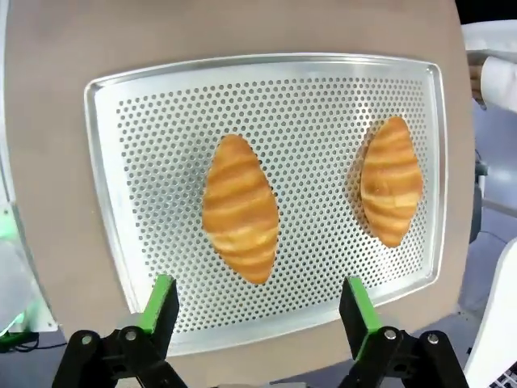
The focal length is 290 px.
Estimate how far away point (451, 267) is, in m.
0.384
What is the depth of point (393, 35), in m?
0.288
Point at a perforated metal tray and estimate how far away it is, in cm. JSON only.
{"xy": [308, 111], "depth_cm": 28.6}
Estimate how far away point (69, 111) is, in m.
0.237
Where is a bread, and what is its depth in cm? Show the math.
Position in the image: (239, 204)
Opposite edges: (240, 137), (240, 273)
Size in the image = 273 − 137 = 136 px
Actual size ≈ 12.7 cm
Depth = focal length × actual size ÷ size in the image = 290 × 12.7 ÷ 136 = 27.1 cm
